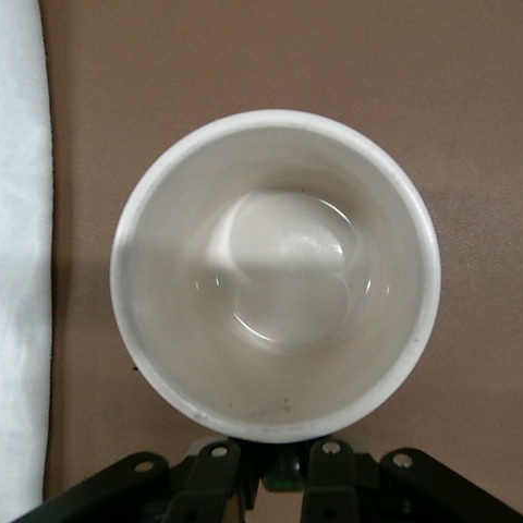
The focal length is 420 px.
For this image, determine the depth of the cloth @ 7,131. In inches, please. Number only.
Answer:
8.2
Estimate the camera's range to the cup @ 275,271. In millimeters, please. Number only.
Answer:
190
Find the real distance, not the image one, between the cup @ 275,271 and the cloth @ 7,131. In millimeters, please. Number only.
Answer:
154
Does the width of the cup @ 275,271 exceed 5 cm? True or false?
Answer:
True.
